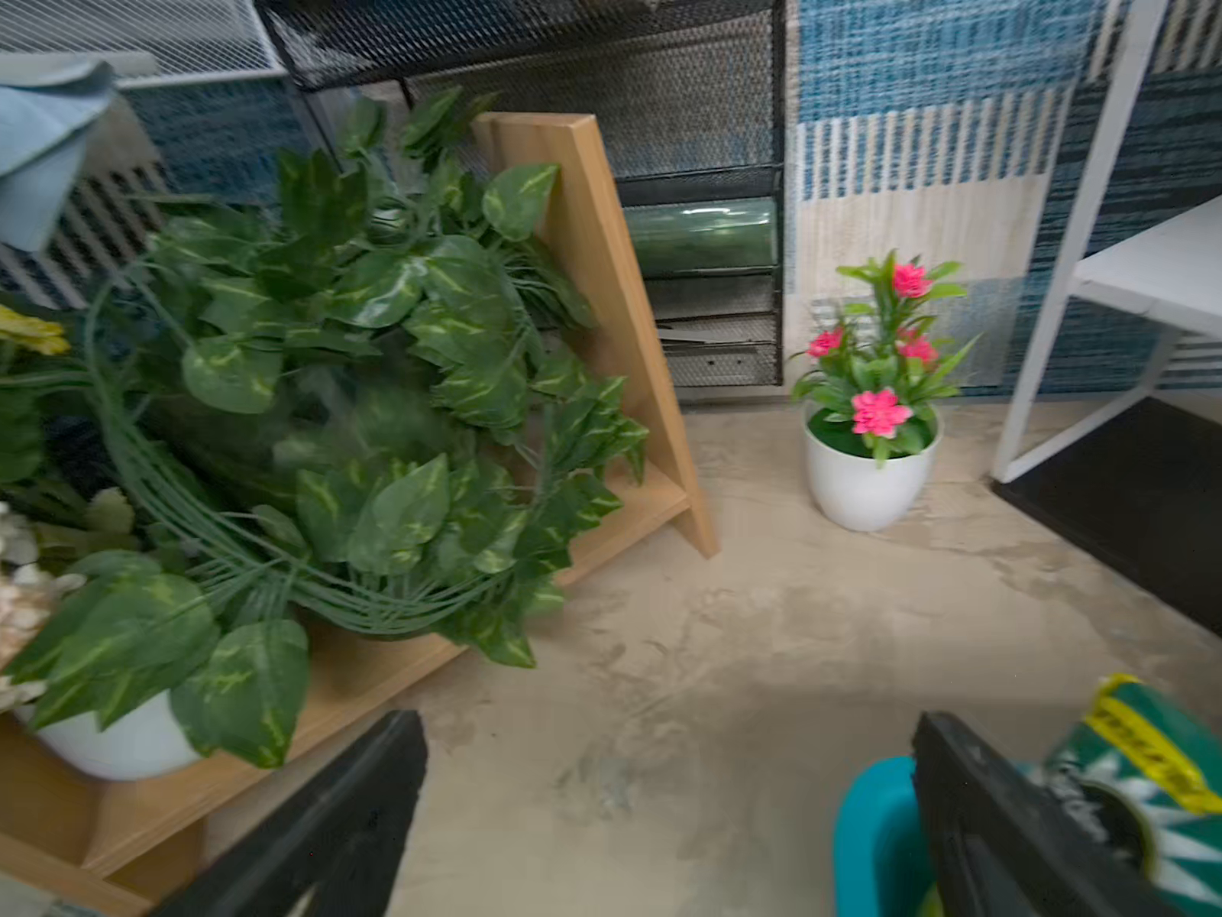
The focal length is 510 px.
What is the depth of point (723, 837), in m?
0.27
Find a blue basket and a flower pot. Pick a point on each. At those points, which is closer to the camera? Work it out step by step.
Blue basket: pixel (884, 873), depth ≈ 17.1 cm
Flower pot: pixel (863, 494), depth ≈ 38.4 cm
Depths: 17.1 < 38.4
Closer: blue basket
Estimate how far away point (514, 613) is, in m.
0.30
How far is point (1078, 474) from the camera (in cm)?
41.8
